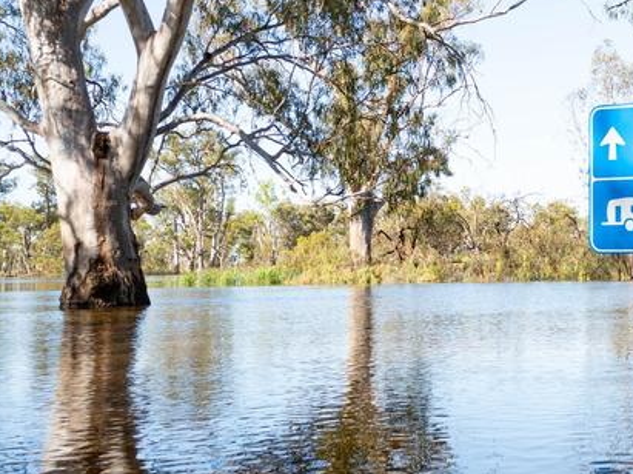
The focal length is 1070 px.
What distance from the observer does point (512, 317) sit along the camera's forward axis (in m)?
17.4

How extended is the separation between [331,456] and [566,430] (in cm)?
130

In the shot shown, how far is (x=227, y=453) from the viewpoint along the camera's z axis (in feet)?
17.6

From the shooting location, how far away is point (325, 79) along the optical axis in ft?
72.1

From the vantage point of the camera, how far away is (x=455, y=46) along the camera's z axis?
2036 centimetres

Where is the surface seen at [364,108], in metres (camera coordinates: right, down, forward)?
(1.03, -2.61, 22.15)

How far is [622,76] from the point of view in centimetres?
3828

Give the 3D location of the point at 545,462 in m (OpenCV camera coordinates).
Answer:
(1.01, 1.01, 4.66)

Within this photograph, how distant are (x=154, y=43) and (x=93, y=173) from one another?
3.06 metres

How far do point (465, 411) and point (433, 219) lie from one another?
163 ft

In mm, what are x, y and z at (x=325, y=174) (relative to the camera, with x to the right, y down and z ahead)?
(288, -1345, 23760)

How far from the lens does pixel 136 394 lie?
7.95 m

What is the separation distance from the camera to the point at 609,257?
166 ft

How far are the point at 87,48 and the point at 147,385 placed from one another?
21.9m

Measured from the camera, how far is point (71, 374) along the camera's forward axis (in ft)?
31.2

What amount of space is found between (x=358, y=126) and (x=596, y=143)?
14065 mm

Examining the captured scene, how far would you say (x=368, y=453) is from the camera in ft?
16.9
